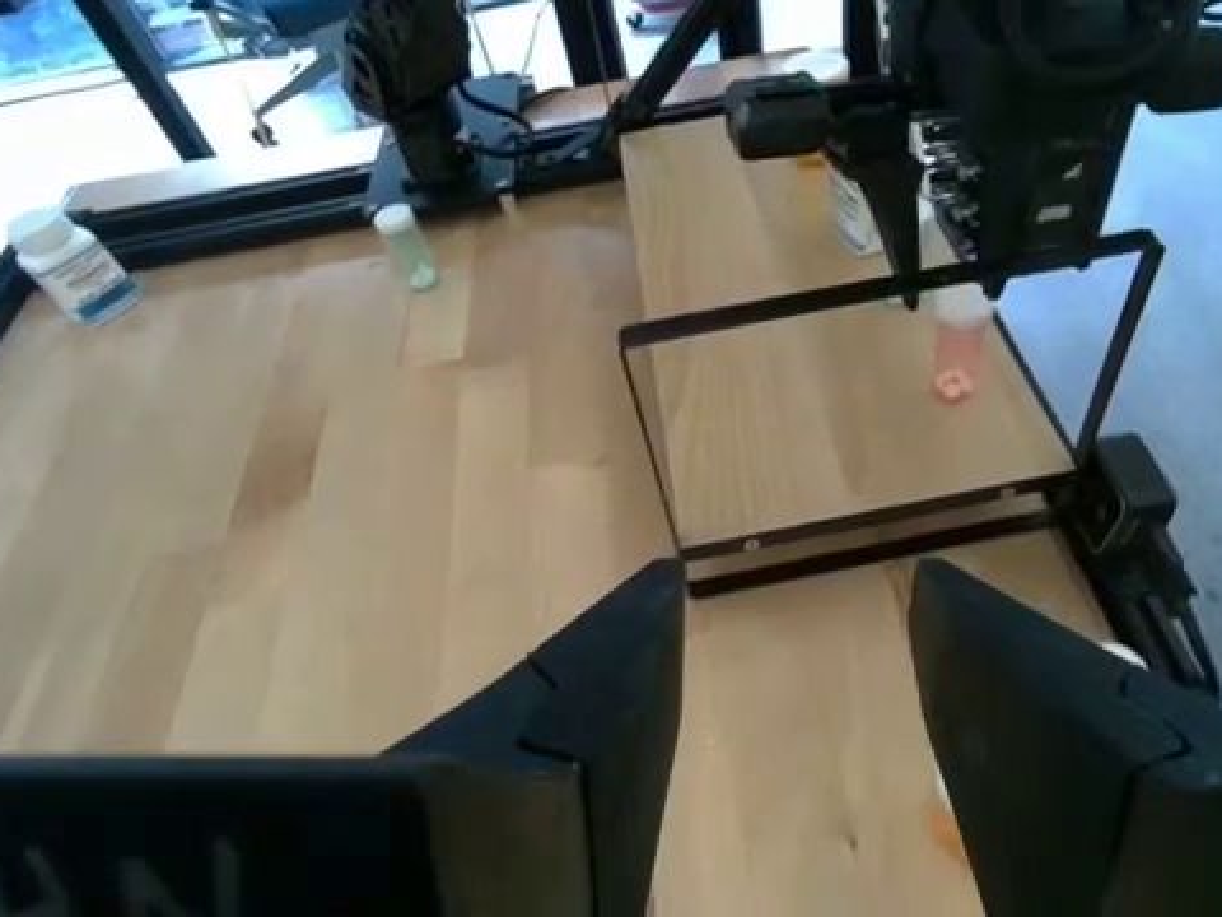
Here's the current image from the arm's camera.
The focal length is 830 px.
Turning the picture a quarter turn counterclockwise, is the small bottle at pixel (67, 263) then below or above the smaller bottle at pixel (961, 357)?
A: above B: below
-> B
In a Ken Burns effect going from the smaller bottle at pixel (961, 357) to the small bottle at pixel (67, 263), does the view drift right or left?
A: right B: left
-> B
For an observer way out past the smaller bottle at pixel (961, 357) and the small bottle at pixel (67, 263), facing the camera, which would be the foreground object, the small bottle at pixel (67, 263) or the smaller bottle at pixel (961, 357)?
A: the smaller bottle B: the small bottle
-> B
